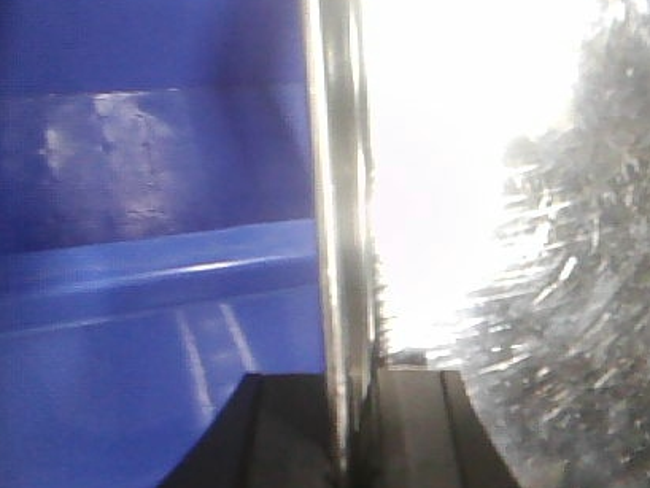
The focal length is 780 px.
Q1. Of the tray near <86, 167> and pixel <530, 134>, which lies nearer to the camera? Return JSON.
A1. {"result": "pixel <530, 134>"}

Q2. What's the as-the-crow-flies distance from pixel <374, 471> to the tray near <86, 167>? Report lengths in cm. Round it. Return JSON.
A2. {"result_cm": 42}

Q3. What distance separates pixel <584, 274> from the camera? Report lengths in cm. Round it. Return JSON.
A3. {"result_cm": 17}

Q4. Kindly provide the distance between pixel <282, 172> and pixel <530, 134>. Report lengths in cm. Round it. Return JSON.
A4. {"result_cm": 36}

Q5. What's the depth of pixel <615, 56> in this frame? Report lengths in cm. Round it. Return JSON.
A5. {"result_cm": 17}

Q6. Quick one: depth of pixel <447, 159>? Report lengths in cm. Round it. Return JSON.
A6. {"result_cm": 15}

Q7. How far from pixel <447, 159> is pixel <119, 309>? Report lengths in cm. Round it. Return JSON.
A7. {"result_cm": 14}

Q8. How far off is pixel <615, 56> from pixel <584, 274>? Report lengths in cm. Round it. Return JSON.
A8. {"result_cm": 5}

